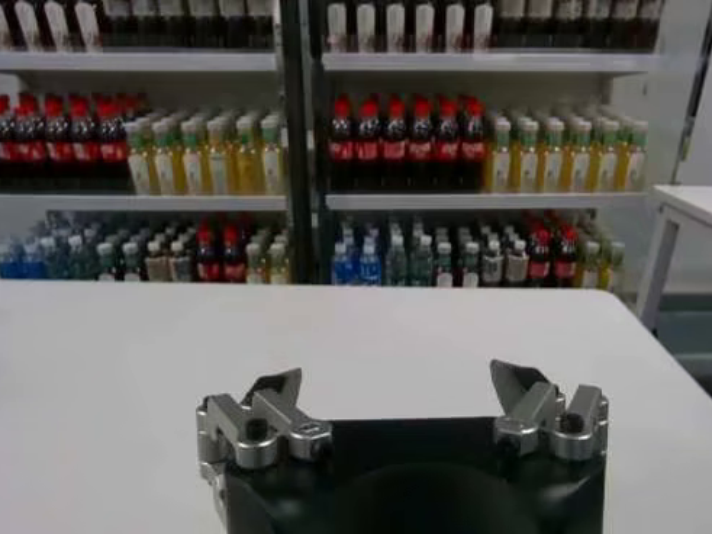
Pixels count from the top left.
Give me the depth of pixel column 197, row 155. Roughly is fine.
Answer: 132 cm
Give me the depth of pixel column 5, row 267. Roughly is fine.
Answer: 144 cm
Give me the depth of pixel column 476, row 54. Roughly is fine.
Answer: 120 cm
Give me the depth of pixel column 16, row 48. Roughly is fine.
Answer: 129 cm
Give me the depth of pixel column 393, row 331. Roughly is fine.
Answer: 53 cm
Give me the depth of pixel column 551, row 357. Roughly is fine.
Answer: 48 cm
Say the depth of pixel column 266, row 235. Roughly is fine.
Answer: 149 cm
